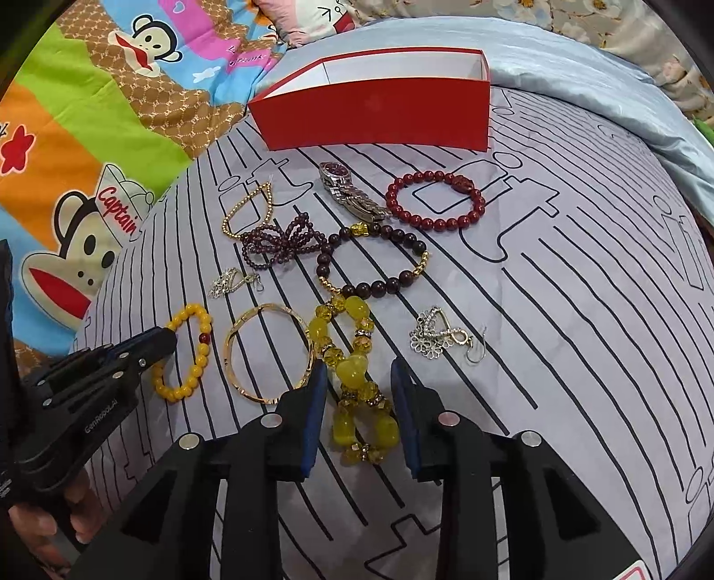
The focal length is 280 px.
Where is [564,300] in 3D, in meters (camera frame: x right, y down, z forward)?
(0.113, 0.000, 0.121)

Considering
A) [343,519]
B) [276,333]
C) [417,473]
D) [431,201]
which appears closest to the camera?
[417,473]

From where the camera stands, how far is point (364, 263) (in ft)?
0.533

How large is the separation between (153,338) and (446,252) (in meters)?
0.192

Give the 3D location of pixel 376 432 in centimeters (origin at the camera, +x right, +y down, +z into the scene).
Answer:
(0.8, 6.0, 11.5)

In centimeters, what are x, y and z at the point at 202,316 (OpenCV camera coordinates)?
(-10.7, 1.1, 16.7)

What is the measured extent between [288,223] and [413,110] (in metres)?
0.136

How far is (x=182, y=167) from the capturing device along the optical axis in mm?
349

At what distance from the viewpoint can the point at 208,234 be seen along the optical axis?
21.5 cm

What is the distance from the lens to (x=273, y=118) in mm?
225

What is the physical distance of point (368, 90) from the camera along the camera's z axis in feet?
0.575

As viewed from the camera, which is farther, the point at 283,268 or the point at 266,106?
the point at 266,106

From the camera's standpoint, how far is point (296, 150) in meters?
0.252

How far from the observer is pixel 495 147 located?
193mm

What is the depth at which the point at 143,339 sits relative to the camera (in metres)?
0.137

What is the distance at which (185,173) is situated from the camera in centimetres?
30.7

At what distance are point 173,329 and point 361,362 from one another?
0.147 meters

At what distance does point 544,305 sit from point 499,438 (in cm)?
8.6

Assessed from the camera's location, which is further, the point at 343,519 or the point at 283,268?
the point at 283,268

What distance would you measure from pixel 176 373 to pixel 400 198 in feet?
0.645

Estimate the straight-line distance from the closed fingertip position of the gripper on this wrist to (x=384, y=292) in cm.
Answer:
4.7

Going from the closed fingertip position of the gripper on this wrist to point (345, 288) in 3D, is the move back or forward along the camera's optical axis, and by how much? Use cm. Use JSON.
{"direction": "forward", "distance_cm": 2.4}

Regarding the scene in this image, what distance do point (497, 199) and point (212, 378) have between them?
218mm

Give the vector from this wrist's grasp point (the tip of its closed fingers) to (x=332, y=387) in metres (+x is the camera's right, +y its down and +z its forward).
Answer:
(-0.014, 0.007, 0.001)

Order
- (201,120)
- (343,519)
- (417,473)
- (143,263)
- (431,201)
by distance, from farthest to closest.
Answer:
(201,120) → (143,263) → (431,201) → (343,519) → (417,473)

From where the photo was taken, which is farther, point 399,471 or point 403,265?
point 403,265

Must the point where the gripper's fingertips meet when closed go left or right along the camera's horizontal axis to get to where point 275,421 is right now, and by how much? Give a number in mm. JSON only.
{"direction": "left", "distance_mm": 27}
